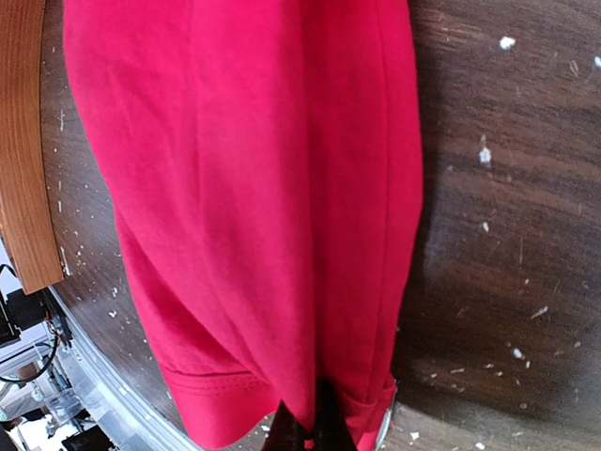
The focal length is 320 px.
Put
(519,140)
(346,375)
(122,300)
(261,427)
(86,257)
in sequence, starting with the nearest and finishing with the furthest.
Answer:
(519,140) → (346,375) → (261,427) → (122,300) → (86,257)

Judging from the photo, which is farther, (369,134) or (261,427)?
(261,427)

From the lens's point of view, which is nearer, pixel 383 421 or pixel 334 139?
pixel 334 139

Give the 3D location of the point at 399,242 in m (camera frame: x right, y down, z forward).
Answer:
(0.021, 0.004, 0.069)

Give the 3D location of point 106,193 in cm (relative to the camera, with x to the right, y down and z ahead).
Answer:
(-11.1, -1.7, 15.5)

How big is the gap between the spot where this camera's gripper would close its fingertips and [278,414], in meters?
0.02

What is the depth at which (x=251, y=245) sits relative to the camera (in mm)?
72

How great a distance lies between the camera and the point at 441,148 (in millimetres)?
66

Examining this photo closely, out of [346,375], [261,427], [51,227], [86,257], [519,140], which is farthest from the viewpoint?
[51,227]

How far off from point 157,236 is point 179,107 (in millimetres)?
41

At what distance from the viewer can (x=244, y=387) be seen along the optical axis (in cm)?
9.5

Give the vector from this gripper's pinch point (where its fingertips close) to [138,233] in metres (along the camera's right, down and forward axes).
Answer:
(-0.057, -0.051, 0.005)

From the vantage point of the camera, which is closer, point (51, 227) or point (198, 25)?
point (198, 25)

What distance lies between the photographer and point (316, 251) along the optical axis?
0.07 metres

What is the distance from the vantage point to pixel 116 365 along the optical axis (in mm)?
252

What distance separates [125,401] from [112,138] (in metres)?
0.33

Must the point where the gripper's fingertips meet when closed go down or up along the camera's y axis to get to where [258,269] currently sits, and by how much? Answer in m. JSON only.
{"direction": "up", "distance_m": 0.044}

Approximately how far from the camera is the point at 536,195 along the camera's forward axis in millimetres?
57

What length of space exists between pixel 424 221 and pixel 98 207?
182mm

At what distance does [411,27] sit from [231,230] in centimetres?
6.4

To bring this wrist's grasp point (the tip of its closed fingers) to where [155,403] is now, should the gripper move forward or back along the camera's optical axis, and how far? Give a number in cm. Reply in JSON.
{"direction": "forward", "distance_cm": 13.0}

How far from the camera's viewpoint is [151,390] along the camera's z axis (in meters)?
0.21

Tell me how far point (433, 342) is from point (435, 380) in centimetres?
1.4

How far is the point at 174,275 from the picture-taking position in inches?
3.76

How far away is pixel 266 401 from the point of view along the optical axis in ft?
0.33

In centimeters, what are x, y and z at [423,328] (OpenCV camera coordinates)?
(3.2, 2.9, 8.0)

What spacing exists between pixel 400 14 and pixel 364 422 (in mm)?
108
